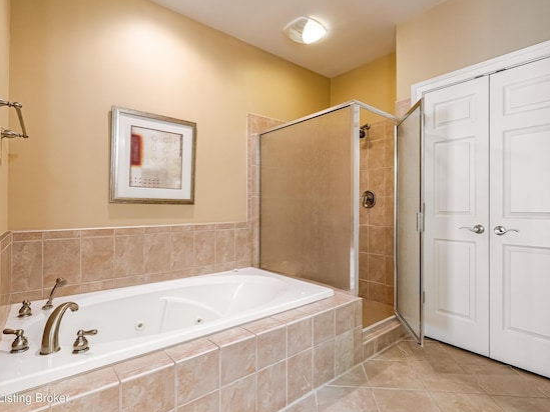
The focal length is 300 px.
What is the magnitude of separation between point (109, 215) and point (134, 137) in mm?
575

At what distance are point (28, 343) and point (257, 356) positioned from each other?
974mm

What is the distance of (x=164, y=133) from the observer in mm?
2256

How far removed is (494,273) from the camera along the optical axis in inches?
78.1

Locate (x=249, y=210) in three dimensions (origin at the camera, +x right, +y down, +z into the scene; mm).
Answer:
(-235, 42, 2791)

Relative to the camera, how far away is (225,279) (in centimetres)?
239

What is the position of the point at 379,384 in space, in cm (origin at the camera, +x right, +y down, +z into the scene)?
(61, 105, 174)

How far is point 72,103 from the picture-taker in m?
1.91

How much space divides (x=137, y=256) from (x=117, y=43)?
4.93 ft

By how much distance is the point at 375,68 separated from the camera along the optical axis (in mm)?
3091

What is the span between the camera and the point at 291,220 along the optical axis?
2.55 metres

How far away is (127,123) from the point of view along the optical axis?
2092 millimetres

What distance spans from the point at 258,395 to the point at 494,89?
235 cm

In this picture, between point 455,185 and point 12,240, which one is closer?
point 12,240

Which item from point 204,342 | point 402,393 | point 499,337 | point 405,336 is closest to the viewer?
point 204,342

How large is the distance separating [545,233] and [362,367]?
139 centimetres

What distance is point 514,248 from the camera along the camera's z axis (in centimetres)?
190

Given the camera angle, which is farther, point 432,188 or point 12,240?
point 432,188

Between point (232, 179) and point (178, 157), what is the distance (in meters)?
0.54

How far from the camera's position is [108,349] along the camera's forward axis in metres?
1.17

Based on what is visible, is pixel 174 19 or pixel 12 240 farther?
pixel 174 19

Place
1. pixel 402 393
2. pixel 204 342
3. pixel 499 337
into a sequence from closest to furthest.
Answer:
pixel 204 342 < pixel 402 393 < pixel 499 337

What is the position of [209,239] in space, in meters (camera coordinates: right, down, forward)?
(-0.55, 0.28, 2.50)
